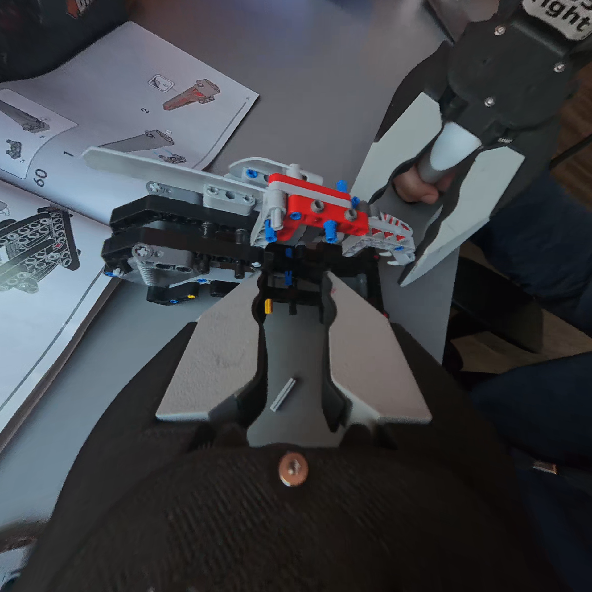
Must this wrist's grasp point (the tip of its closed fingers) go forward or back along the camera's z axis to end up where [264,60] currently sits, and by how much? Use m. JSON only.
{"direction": "forward", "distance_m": 0.111}

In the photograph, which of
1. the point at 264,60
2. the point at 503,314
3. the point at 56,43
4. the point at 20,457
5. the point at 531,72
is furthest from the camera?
the point at 503,314

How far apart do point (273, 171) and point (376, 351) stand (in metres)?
0.090

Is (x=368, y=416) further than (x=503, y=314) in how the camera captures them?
No

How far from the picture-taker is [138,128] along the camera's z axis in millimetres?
188

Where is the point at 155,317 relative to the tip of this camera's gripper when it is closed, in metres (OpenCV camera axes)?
(-0.087, 0.028, 0.002)

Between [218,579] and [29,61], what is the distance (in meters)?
0.293

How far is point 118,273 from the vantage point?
0.119 metres

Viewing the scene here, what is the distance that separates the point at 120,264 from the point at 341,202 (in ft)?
0.344

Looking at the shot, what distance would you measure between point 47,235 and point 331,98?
294 mm

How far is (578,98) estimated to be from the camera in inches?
112.20

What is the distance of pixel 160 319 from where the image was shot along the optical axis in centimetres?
15.4

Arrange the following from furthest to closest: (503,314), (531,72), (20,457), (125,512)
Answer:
(503,314), (531,72), (20,457), (125,512)

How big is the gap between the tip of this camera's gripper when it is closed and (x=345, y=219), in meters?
0.050

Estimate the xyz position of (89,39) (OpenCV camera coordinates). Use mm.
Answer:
(-165, -205, 199)

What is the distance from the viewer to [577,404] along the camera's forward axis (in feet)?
0.728

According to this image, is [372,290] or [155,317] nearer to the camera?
[155,317]

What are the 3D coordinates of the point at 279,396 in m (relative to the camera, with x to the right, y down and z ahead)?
(-0.011, 0.064, 0.159)

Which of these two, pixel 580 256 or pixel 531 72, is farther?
pixel 580 256

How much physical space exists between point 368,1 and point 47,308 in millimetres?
576

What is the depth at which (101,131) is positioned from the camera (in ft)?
0.565

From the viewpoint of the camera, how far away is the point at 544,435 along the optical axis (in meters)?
0.224

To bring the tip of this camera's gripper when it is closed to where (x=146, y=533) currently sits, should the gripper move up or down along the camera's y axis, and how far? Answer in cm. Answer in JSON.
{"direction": "down", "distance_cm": 5.5}

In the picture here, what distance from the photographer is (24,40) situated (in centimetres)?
16.1

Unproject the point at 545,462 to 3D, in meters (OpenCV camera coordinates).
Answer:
(0.214, 0.143, 0.213)

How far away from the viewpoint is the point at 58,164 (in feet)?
0.495

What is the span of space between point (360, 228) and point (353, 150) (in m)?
0.192
